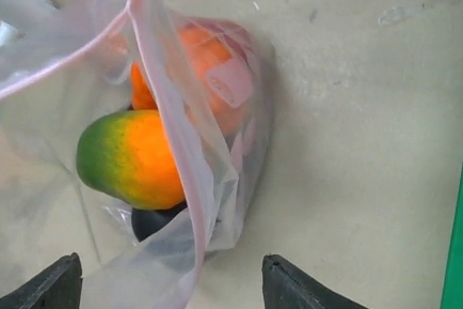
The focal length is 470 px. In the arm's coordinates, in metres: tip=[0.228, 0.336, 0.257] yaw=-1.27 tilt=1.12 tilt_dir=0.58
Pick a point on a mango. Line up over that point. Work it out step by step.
Mango: pixel (132, 158)
Spot straight below the gripper: (331, 293)
Error right in the picture ≈ -0.074 m
Error up in the picture ≈ 0.074 m
Picture right, in the arm's axes = (cos(yaw), sin(yaw)) = (cos(-1.27), sin(-1.27)) = (0.296, -0.955)
Picture up, in the arm's axes = (-sin(yaw), cos(yaw)) = (0.955, 0.296)
Move = error right × picture right + error up × picture up = -0.074 × (0.296, -0.955) + 0.074 × (0.955, 0.296) = (0.049, 0.093) m
Goal = tip + move = (0.228, 0.336) + (0.049, 0.093) = (0.277, 0.429) m
Distance to move = √(0.049² + 0.093²) = 0.105 m
Lined up before the move (within 0.02 m)? 0.105 ≥ 0.02, so no
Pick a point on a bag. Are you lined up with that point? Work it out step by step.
Bag: pixel (6, 167)
Spot straight below the gripper: (331, 293)
Error right in the picture ≈ -0.347 m
Error up in the picture ≈ 0.145 m
Picture right, in the arm's axes = (cos(yaw), sin(yaw)) = (cos(-1.27), sin(-1.27)) = (0.296, -0.955)
Picture up, in the arm's axes = (-sin(yaw), cos(yaw)) = (0.955, 0.296)
Move = error right × picture right + error up × picture up = -0.347 × (0.296, -0.955) + 0.145 × (0.955, 0.296) = (0.036, 0.374) m
Goal = tip + move = (0.228, 0.336) + (0.036, 0.374) = (0.264, 0.710) m
Distance to move = √(0.036² + 0.374²) = 0.376 m
Lined up (within 0.02 m)? 0.376 ≥ 0.02, so no
